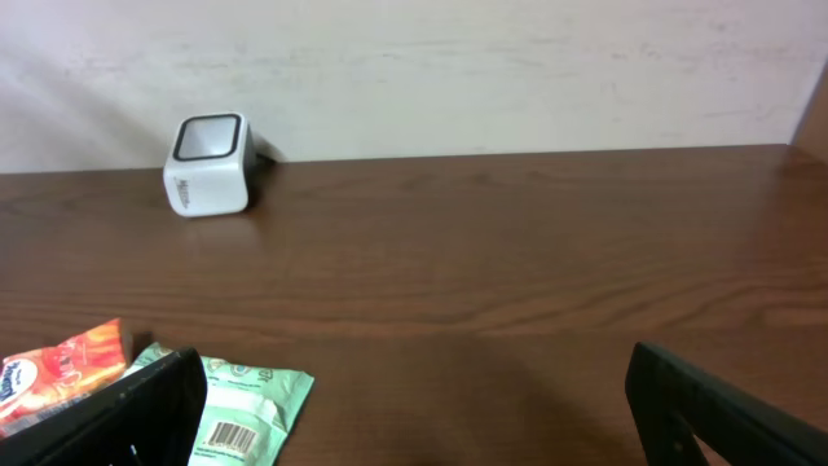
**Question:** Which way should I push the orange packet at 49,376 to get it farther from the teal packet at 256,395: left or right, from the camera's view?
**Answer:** left

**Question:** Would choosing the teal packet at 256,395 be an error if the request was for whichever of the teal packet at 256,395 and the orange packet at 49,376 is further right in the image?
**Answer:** no

